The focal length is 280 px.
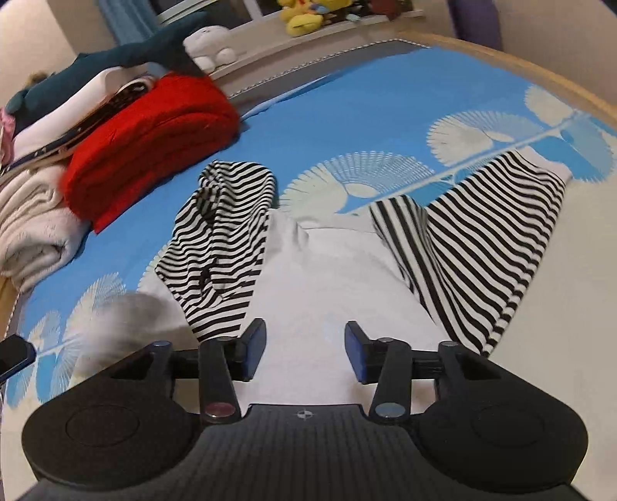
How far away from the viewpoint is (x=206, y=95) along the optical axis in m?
0.651

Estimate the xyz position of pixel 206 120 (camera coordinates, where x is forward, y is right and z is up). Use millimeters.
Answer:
(638, -246, 341)

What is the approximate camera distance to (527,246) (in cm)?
24.2

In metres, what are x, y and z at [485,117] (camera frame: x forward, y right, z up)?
(0.406, 0.328, 0.253)

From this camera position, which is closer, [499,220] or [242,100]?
[499,220]

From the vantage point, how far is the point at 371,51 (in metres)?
0.883

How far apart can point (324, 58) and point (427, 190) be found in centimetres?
96.7

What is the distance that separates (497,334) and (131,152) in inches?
31.78

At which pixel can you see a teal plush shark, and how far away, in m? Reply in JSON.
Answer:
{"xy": [127, 53], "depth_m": 0.592}

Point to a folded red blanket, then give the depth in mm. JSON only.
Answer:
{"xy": [154, 139], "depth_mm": 611}

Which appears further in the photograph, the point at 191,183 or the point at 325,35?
the point at 325,35

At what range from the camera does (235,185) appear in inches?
19.19

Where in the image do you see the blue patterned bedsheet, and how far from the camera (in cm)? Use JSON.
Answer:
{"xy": [366, 112], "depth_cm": 55.5}

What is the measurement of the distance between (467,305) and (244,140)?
25.47 inches

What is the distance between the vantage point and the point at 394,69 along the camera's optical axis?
67.6 centimetres

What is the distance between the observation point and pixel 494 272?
0.246 meters

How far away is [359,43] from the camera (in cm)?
98.2

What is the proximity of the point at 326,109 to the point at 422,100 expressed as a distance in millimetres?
233

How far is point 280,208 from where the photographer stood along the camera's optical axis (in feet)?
1.461

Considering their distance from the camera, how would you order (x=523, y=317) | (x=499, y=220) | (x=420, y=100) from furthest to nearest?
(x=420, y=100) > (x=499, y=220) > (x=523, y=317)
